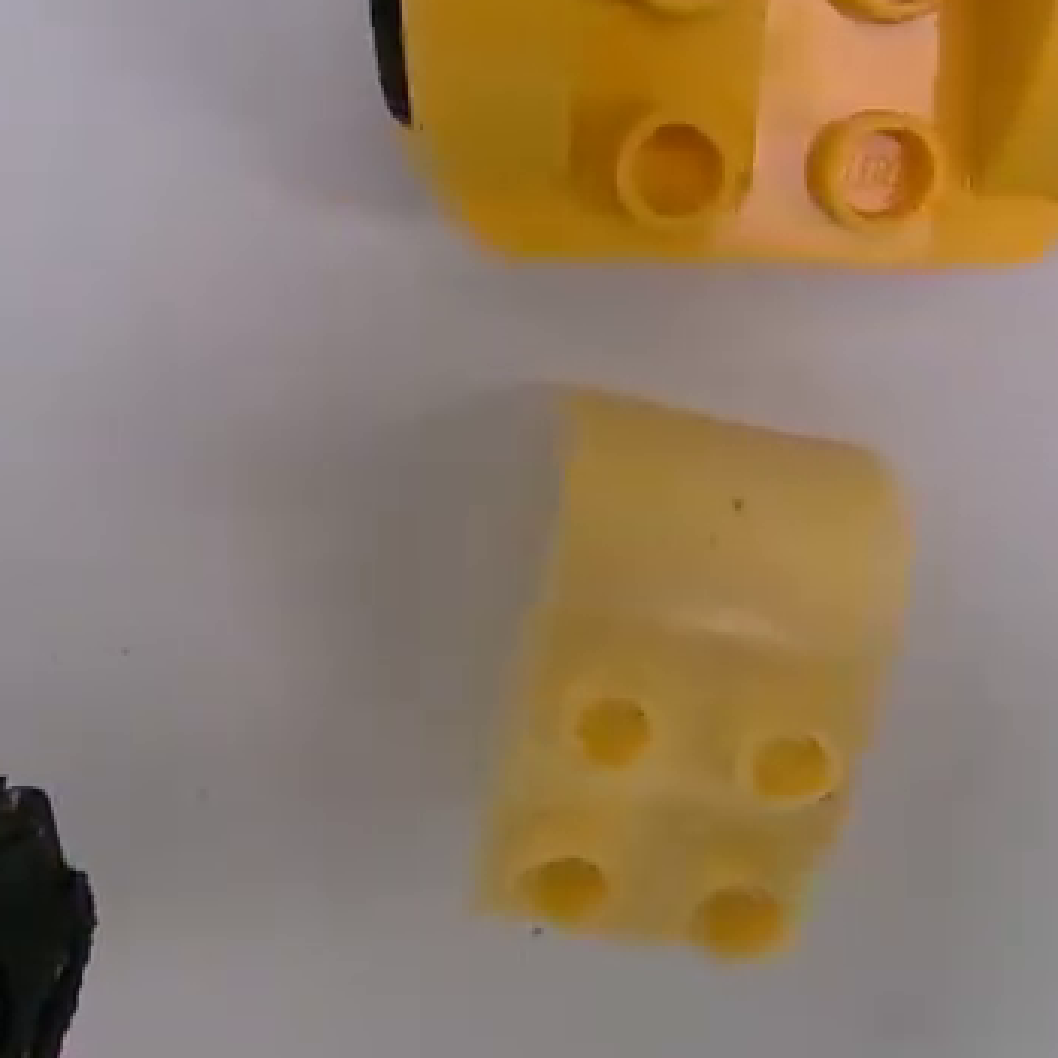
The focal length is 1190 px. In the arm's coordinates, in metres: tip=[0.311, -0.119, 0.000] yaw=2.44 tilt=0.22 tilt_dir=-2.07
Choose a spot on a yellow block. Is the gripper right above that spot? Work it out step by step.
Yellow block: pixel (699, 669)
Where the gripper would land: (601, 795)
Error right in the image: about 0.008 m
Error up in the image: about 0.012 m
Image right, in the arm's axes = (cos(yaw), sin(yaw)) = (cos(2.44), sin(2.44)) = (-0.764, 0.645)
Image up, in the arm's axes = (-sin(yaw), cos(yaw)) = (-0.645, -0.764)
Move = error right * image right + error up * image up = 0.008 * (-0.764, 0.645) + 0.012 * (-0.645, -0.764) = (-0.014, -0.004) m
Target = tip + move = (0.311, -0.119) + (-0.014, -0.004) = (0.297, -0.123) m
Length of the move = sqrt((-0.014)^2 + (-0.004)^2) = 0.015 m
Lined up (within 0.02 m)? 0.015 < 0.02, so yes
